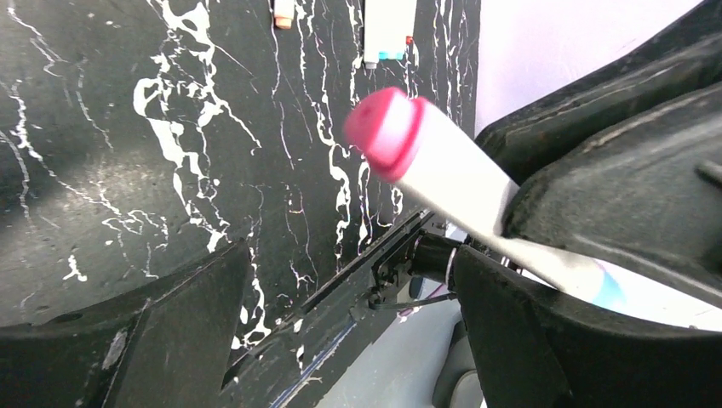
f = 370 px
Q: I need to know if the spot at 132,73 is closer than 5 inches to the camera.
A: No
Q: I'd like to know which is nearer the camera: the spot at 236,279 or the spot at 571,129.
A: The spot at 571,129
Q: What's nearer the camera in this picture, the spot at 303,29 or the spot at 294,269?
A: The spot at 303,29
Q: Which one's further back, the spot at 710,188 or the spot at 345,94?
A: The spot at 345,94
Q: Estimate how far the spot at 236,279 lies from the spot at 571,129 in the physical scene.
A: 4 inches
